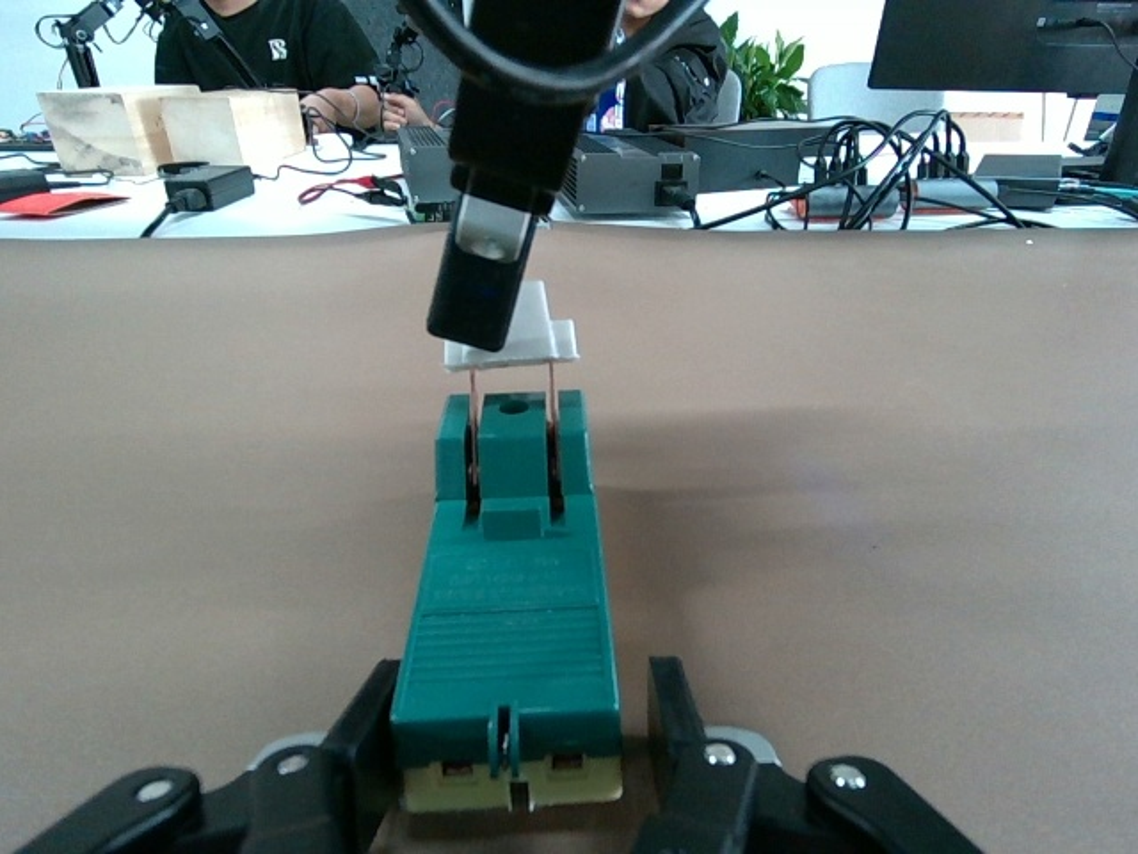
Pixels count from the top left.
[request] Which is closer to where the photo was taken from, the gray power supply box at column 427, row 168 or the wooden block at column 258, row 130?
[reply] gray power supply box
